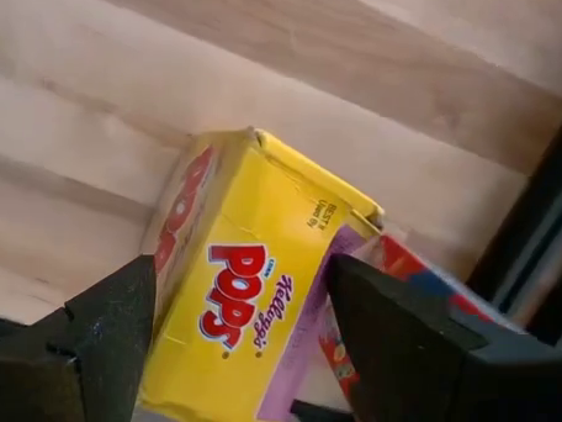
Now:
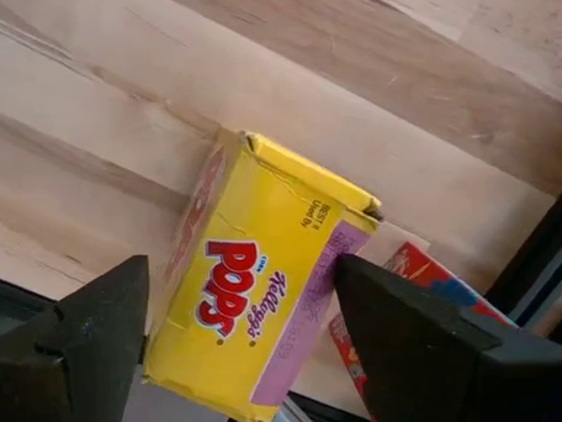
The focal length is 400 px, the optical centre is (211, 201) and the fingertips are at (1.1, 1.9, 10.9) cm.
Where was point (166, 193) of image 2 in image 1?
[132, 205]
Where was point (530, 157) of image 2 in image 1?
[499, 136]
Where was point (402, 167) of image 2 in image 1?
[371, 157]
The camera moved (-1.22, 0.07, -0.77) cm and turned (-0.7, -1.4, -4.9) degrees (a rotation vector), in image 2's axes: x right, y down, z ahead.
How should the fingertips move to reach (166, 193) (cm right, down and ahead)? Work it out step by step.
In image 1: (132, 205)
Lens distortion: small
Without the rotation = (132, 205) rotated by (0.7, 1.4, 4.9) degrees = (142, 194)
Parallax in x = 142 - 166 = -24 px
Pixels from centre = 142 - 211 = -69 px
Depth = (focal length × move right - pixels from centre × move ahead) / parallax = (400 × (-1.22) - (-69) × (-0.77)) / (-24) = (-488 - 53.13) / (-24) = -541.13 / (-24) = 22.5 cm
Right of the camera = (x - centre x) × depth / focal length = (166 - 211) × 22.5 / 400 = -2.5 cm
Down from the camera = (y - centre y) × depth / focal length = (193 - 201) × 22.5 / 400 = -0.5 cm
From the fingertips = (right, down, depth) - fingertips = (-2.5, -0.5, 22.5) - (1.1, 1.9, 10.9) = (-3.6, -2.4, 11.6) cm
Would the fingertips close on that exact spot? no
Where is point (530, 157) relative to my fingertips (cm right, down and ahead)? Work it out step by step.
In image 1: (499, 136)
Lens distortion: small
Without the rotation = (499, 136) rotated by (0.7, 1.4, 4.9) degrees = (519, 156)
Parallax in x = 519 - 530 = -11 px
Pixels from centre = 519 - 211 = 308 px
Depth = (focal length × move right - pixels from centre × move ahead) / parallax = (400 × (-1.22) - 308 × (-0.77)) / (-11) = (-488 - (-237.16)) / (-11) = -250.84 / (-11) = 22.8 cm
Right of the camera ≈ 18.4 cm
Down from the camera ≈ -2.6 cm
From the fingertips = (right, down, depth) - fingertips = (18.4, -2.6, 22.8) - (1.1, 1.9, 10.9) = (17.3, -4.5, 11.9) cm
Would the fingertips close on that exact spot? no
